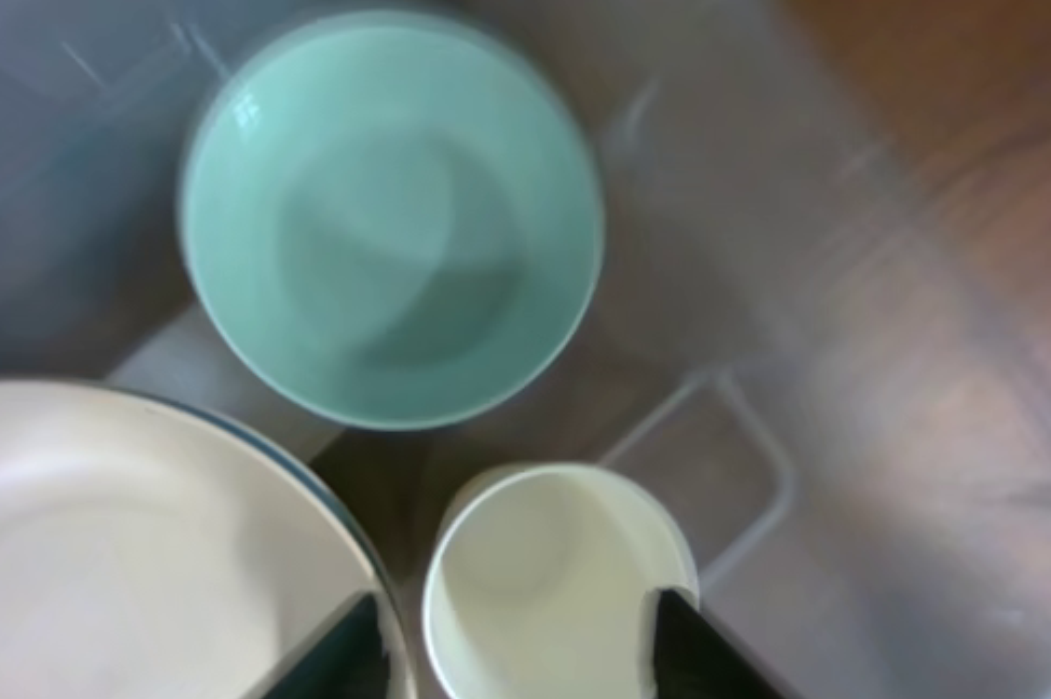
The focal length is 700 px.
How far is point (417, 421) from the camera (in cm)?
22.5
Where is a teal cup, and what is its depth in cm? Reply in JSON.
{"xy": [391, 214], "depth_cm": 25.6}
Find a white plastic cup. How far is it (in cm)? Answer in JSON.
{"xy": [560, 551], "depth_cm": 28.0}
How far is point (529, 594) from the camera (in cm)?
27.5
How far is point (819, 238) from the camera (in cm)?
30.6
